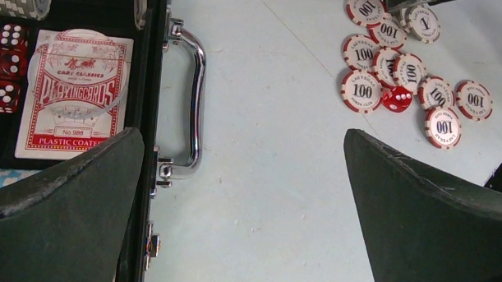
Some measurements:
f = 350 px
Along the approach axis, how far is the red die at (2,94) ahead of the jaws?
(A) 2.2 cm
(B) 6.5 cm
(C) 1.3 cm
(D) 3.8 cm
B
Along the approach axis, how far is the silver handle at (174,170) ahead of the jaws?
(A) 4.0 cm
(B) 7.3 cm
A
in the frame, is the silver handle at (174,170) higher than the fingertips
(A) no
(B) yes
A
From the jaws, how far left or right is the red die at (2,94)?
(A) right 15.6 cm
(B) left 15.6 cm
B
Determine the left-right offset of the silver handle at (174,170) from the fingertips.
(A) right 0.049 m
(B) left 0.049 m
B
